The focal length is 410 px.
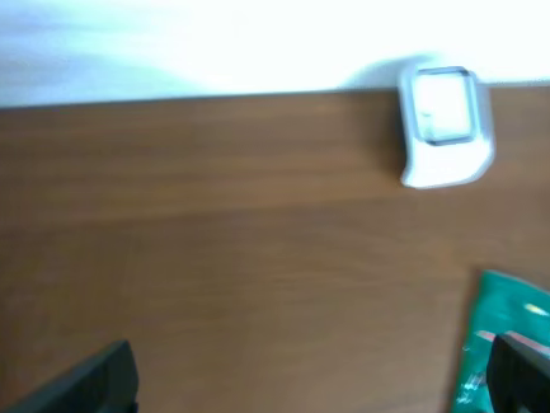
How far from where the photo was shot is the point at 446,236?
0.47 metres

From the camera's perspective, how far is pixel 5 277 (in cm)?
46.4

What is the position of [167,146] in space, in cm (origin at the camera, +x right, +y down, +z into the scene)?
(-12.8, -7.2, 51.3)

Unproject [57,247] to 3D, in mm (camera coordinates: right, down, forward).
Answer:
(-236, 45, 474)

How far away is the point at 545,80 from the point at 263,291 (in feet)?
1.58

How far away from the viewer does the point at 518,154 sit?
0.51m

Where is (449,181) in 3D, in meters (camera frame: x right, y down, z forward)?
(0.214, -0.031, 0.488)

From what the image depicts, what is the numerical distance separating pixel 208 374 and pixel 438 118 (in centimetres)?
36.8

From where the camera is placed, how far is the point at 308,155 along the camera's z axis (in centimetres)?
50.8

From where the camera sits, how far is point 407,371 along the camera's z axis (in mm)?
426

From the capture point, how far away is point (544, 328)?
16.68 inches

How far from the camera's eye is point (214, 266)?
1.527ft

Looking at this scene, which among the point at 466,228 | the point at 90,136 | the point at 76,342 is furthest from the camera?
the point at 90,136

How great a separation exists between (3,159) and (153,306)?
9.90 inches

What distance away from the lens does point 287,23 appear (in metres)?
0.43

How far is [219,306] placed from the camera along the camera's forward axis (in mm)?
451

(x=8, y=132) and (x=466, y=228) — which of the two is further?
(x=8, y=132)

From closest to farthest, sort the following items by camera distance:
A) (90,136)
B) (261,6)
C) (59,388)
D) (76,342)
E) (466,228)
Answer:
(59,388) < (261,6) < (76,342) < (466,228) < (90,136)

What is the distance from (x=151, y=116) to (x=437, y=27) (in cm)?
35.1

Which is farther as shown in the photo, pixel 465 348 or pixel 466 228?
pixel 466 228

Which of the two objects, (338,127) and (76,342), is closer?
(76,342)

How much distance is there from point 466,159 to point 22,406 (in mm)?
468

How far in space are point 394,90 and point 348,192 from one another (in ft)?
0.52
